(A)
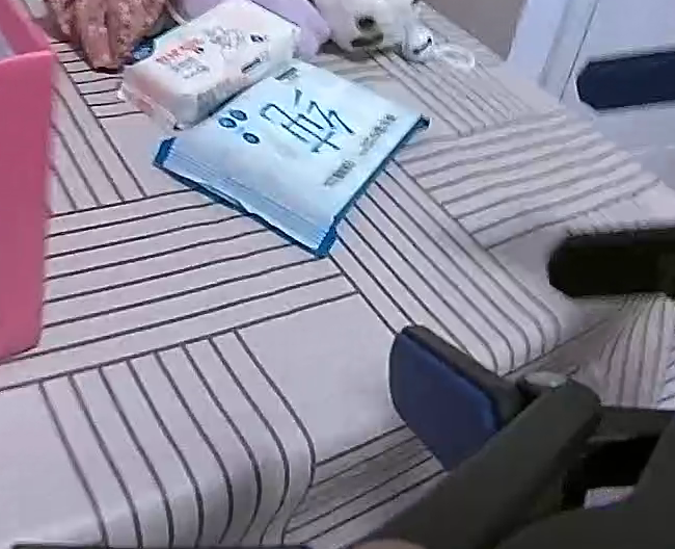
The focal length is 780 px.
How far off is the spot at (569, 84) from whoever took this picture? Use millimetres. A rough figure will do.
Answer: 1109
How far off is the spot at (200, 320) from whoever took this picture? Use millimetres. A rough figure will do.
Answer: 273
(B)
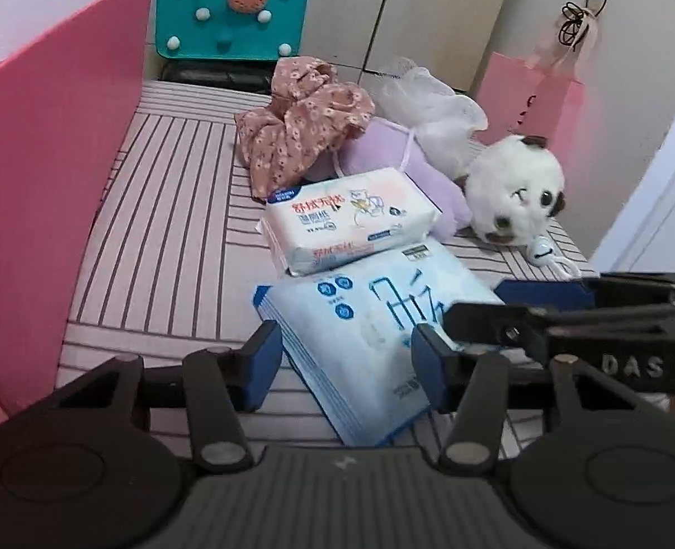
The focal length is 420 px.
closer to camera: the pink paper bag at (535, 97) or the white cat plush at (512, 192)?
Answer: white cat plush
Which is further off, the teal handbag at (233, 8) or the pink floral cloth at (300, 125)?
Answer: teal handbag
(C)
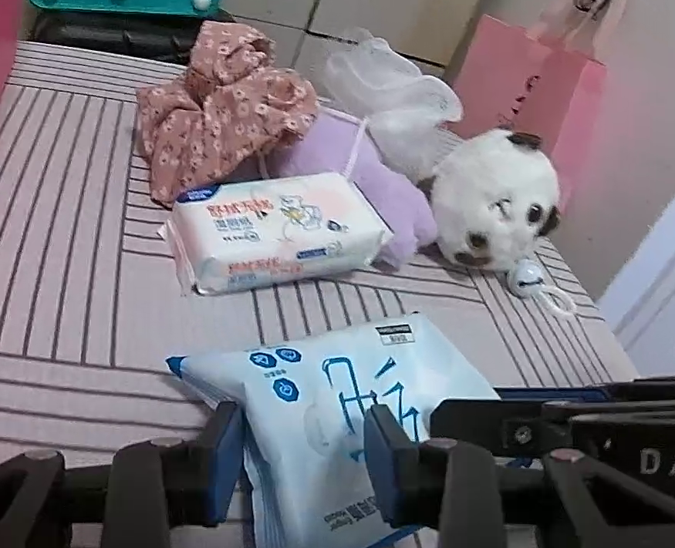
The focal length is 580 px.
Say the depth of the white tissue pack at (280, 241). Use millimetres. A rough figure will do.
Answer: 224
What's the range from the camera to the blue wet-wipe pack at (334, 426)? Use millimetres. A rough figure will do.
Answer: 167
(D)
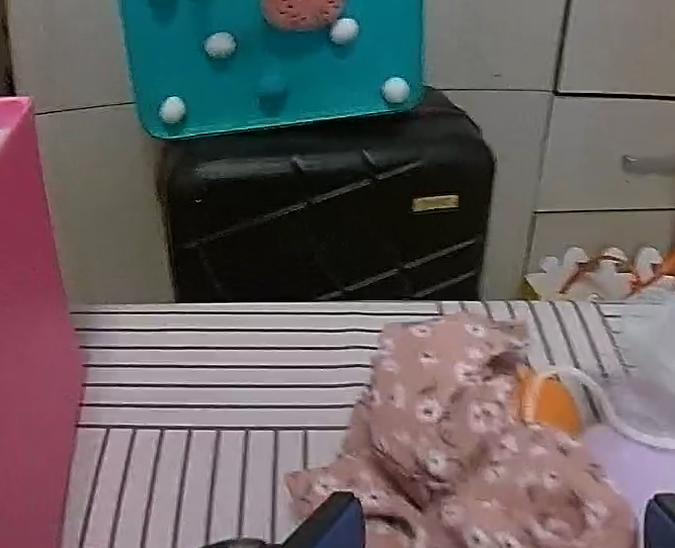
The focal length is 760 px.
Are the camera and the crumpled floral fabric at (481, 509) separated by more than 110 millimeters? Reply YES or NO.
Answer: YES.
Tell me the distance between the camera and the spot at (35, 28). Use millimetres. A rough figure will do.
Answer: 845
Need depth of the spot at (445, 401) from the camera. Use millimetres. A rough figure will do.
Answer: 177
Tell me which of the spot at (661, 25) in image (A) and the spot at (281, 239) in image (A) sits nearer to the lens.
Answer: spot at (281, 239) in image (A)
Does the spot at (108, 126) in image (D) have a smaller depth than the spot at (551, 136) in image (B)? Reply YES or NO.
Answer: NO.
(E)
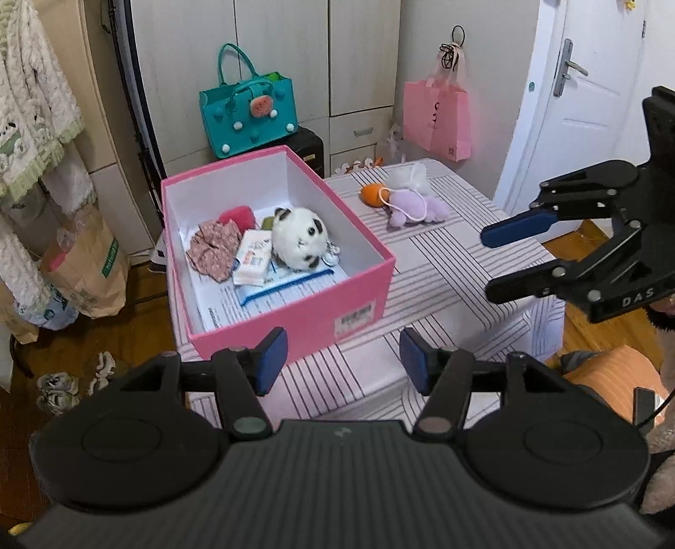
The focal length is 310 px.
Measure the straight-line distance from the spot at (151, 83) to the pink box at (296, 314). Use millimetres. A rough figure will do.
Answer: 976
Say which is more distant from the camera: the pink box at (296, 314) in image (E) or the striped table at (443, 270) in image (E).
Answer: striped table
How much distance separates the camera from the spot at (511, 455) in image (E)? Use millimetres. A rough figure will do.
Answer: 45
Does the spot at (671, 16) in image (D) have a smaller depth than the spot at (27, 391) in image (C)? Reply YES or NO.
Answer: NO.
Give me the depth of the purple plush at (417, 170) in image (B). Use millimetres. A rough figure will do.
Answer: 251
